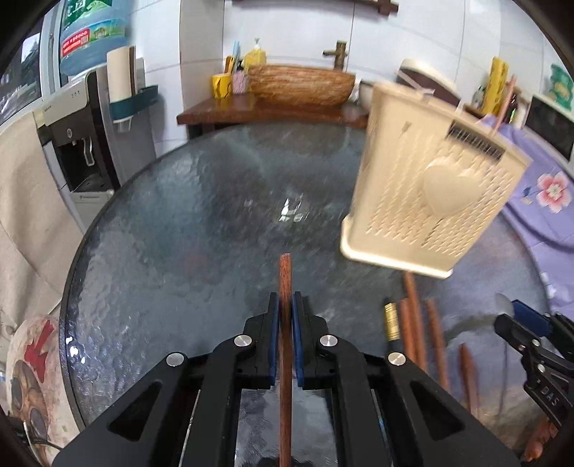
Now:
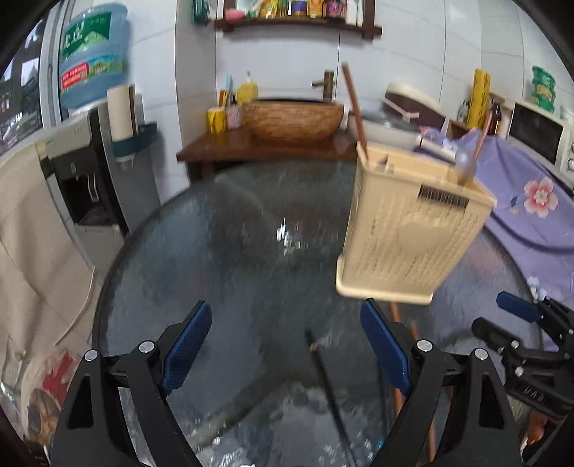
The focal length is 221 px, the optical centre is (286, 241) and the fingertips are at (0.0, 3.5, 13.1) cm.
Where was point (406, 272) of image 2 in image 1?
[426, 235]
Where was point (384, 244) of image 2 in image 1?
[404, 193]
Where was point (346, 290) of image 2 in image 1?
[354, 253]
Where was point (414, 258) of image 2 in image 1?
[437, 219]
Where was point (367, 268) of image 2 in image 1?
[381, 226]
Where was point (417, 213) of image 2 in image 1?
[445, 156]
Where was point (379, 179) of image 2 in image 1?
[402, 106]
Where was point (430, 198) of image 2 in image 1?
[462, 140]
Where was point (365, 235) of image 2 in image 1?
[382, 179]
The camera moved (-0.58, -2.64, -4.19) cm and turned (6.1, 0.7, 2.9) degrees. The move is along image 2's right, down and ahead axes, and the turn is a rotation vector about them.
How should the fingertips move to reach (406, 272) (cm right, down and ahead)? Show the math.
Match in image 1: (426, 235)
Lens distortion: too large to triangulate
Depth: about 20.9 cm
Right of the camera: about 12.8 cm
Down from the camera: about 3.2 cm
Offset = (right, down, depth) - fingertips = (12.8, 3.2, 20.9) - (0.0, 3.5, 13.1) = (12.8, -0.3, 7.8) cm
Between the fingers? no
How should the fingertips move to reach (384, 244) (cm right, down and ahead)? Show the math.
Match in image 1: (404, 193)
Lens distortion: too large to triangulate
Depth: about 19.1 cm
Right of the camera: about 9.1 cm
Down from the camera: about 0.2 cm
Offset = (right, down, depth) - fingertips = (9.1, 0.2, 19.1) - (0.0, 3.5, 13.1) = (9.1, -3.3, 6.0) cm
Between the fingers? no
